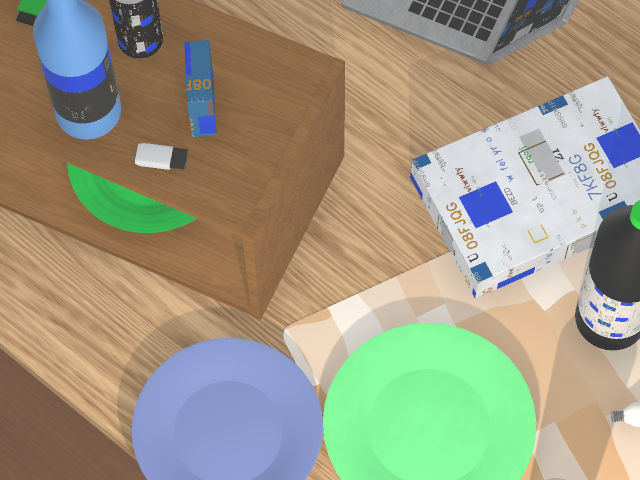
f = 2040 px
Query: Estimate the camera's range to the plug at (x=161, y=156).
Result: Estimated at 2.31 metres.
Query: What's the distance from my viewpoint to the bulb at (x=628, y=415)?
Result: It's roughly 2.43 metres from the lens.
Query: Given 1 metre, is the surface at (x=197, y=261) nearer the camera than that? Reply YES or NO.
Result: NO.
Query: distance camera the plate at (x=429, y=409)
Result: Depth: 2.45 metres.
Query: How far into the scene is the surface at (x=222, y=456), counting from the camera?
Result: Depth: 2.43 metres.
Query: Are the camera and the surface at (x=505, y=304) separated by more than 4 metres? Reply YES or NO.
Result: NO.
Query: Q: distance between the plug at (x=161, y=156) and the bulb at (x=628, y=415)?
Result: About 0.63 metres, straight-line.
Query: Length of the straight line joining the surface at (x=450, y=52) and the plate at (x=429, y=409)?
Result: Straight line: 0.49 metres.
